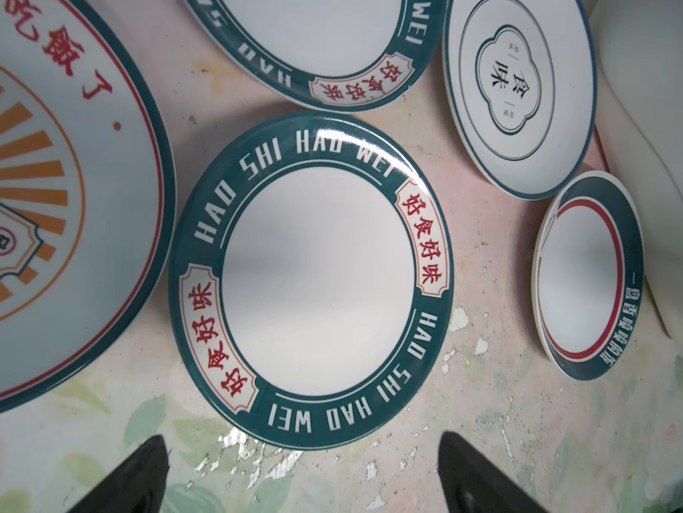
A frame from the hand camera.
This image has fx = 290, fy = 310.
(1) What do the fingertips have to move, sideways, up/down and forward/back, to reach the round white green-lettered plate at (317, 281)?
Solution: Right: 0.9 cm, up: 0.2 cm, forward: 9.8 cm.
